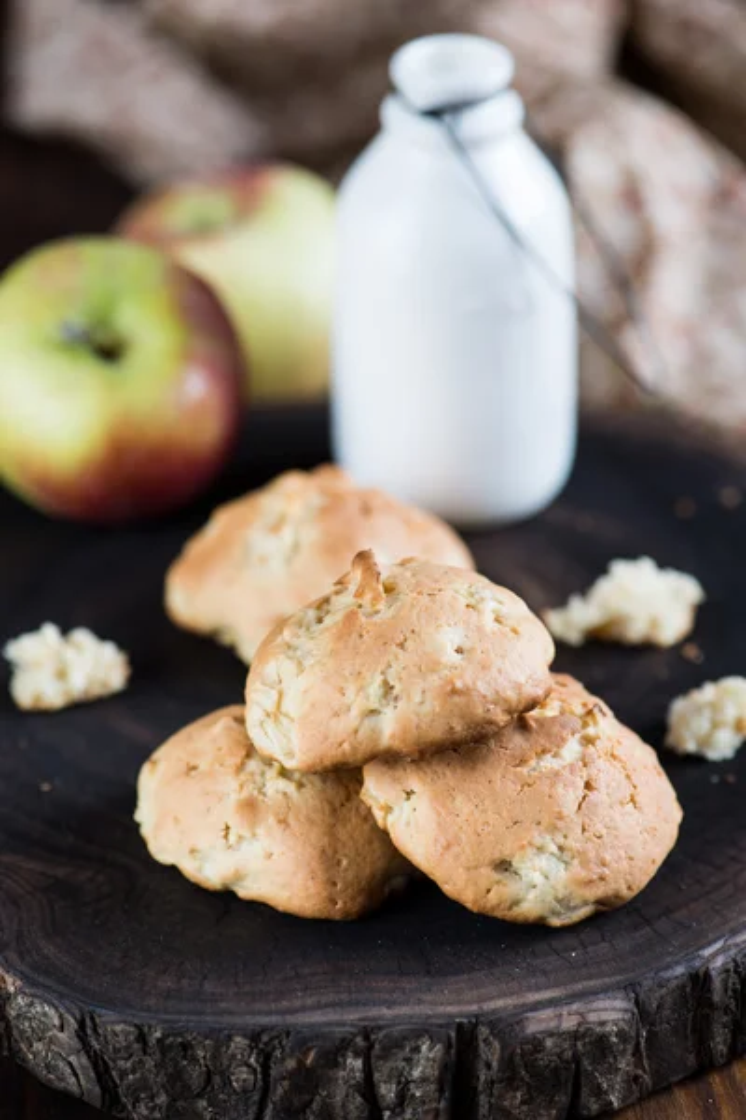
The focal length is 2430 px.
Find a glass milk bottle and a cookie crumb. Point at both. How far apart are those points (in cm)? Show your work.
Glass milk bottle: at (455, 297), depth ≈ 64.6 cm
Cookie crumb: at (631, 607), depth ≈ 62.1 cm
Gap in the image plane ≈ 9.3 cm
Depth gap = 64.6 − 62.1 = 2.5 cm
Total distance = √(gap in the image plane² + depth gap²) = √(9.3² + 2.5²) = 9.6 cm
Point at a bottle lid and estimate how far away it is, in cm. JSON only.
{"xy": [450, 71], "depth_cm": 62.6}
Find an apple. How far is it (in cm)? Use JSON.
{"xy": [256, 264], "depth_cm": 76.2}
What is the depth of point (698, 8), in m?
0.962
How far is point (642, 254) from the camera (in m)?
0.875
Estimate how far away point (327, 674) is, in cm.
51.4
